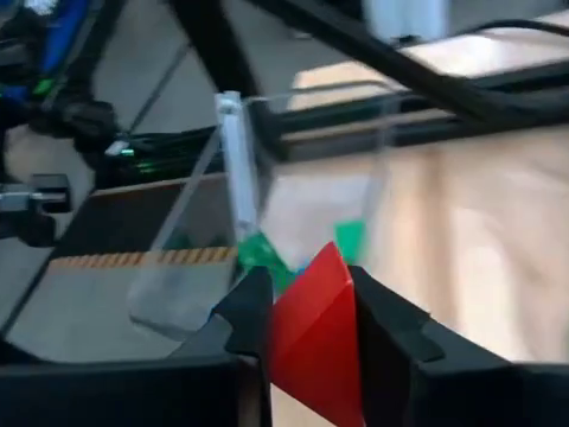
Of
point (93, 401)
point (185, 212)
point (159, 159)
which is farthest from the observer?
point (159, 159)

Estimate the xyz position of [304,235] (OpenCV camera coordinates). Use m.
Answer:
(0.019, 0.021, 0.376)

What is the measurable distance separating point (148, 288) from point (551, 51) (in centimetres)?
46.1

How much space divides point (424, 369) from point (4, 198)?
39.5cm

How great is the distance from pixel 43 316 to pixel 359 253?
1730 millimetres

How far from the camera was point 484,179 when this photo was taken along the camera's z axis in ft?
1.13

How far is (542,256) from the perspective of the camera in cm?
28.5

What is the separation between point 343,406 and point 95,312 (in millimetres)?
1665

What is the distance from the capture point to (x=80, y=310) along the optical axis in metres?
1.56

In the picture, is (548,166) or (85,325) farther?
(85,325)

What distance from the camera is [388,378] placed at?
7.5cm

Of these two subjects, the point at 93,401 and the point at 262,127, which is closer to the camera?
the point at 93,401

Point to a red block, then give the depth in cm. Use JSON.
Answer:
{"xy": [314, 336], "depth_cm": 8.6}

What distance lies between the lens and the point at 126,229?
1811 millimetres

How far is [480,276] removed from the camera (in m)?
0.29

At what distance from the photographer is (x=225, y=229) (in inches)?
15.32

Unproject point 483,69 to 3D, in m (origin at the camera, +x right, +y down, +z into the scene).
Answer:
(0.218, -0.158, 0.424)

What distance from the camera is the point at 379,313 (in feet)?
0.26
